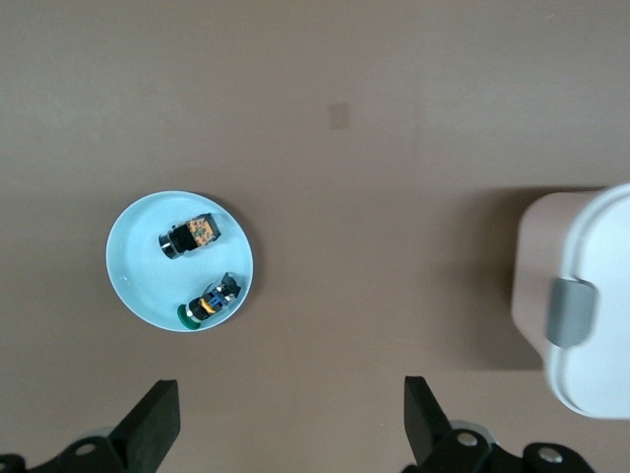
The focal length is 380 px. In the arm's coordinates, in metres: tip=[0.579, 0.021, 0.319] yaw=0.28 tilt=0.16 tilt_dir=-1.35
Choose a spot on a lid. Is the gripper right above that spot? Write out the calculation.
Lid: pixel (589, 307)
Going straight down, the gripper lands at: (311, 223)
Offset right in the picture ≈ 0.258 m
Offset up in the picture ≈ -0.051 m
Picture right, in the arm's axes = (cos(yaw), sin(yaw)) = (cos(0.28), sin(0.28)) = (0.961, 0.276)
Picture up, in the arm's axes = (-sin(yaw), cos(yaw)) = (-0.276, 0.961)
Move = offset right · picture right + offset up · picture up = 0.258 · (0.961, 0.276) + (-0.051) · (-0.276, 0.961) = (0.262, 0.022) m
Target = tip + move = (0.579, 0.021) + (0.262, 0.022) = (0.841, 0.043) m
Distance to move = √(0.262² + 0.022²) = 0.263 m
Lined up (within 0.02 m)? 0.263 ≥ 0.02, so no
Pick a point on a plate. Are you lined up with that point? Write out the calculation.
Plate: pixel (154, 283)
Going straight down, the gripper lands at: (311, 223)
Offset right in the picture ≈ -0.211 m
Offset up in the picture ≈ -0.074 m
Picture right, in the arm's axes = (cos(yaw), sin(yaw)) = (cos(0.28), sin(0.28)) = (0.961, 0.276)
Picture up, in the arm's axes = (-sin(yaw), cos(yaw)) = (-0.276, 0.961)
Move = offset right · picture right + offset up · picture up = -0.211 · (0.961, 0.276) + (-0.074) · (-0.276, 0.961) = (-0.182, -0.129) m
Target = tip + move = (0.579, 0.021) + (-0.182, -0.129) = (0.397, -0.108) m
Distance to move = √((-0.182)² + (-0.129)²) = 0.223 m
Lined up (within 0.02 m)? 0.223 ≥ 0.02, so no
